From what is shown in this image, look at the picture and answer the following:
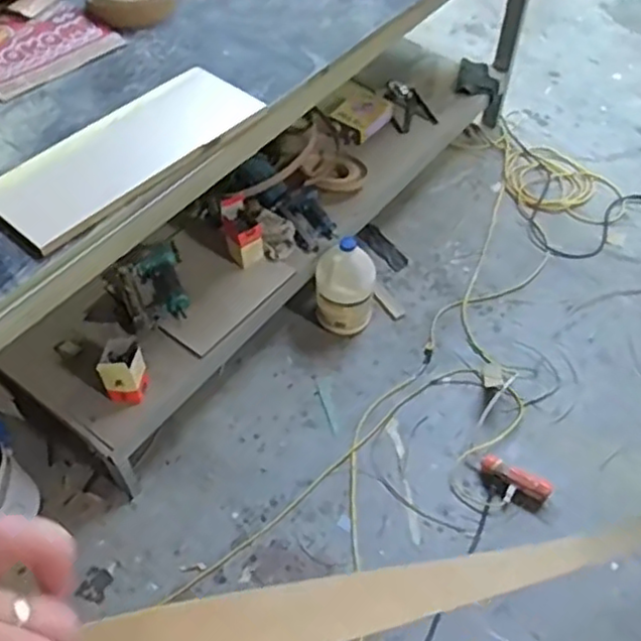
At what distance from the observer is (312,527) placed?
4.982 ft

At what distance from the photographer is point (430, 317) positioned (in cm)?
186.9

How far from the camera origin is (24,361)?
4.986 feet

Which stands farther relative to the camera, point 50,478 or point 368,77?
point 368,77

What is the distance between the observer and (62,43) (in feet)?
4.560

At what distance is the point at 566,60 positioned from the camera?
257.4 centimetres

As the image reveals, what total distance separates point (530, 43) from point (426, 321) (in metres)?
1.449

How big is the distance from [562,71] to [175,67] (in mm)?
1740

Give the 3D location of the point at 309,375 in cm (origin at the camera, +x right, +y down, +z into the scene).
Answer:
(-2.7, 14.1, 176.4)

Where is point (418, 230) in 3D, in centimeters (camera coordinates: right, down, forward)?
(29.8, -27.4, 207.7)

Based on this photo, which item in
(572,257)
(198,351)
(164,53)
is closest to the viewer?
(164,53)

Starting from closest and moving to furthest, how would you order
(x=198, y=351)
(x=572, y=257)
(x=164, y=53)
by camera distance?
1. (x=164, y=53)
2. (x=198, y=351)
3. (x=572, y=257)

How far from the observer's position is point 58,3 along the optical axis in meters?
1.483

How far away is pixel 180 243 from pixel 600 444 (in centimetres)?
112.3

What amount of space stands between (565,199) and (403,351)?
0.780 metres

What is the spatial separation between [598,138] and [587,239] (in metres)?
0.473

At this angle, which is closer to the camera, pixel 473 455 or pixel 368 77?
pixel 473 455

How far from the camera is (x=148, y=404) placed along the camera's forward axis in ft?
4.852

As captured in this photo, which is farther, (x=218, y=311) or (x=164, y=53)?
(x=218, y=311)

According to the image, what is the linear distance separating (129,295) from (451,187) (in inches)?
43.86

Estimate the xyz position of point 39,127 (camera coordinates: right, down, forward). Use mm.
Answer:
(-505, -347, 1232)

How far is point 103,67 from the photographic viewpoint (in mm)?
1354

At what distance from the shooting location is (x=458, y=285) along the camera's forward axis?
6.348 ft
